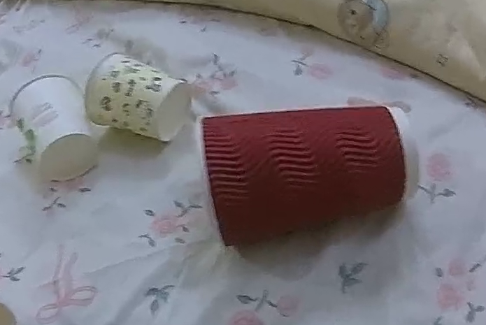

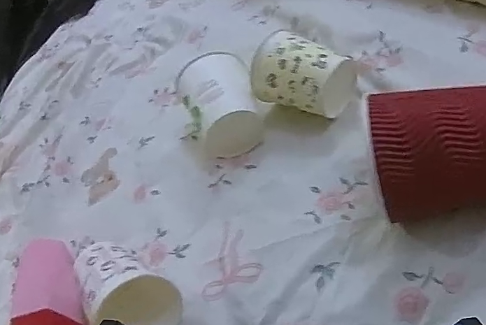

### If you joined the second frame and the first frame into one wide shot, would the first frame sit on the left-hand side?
no

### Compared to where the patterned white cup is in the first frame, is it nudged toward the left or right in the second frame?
right

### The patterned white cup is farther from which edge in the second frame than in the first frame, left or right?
left

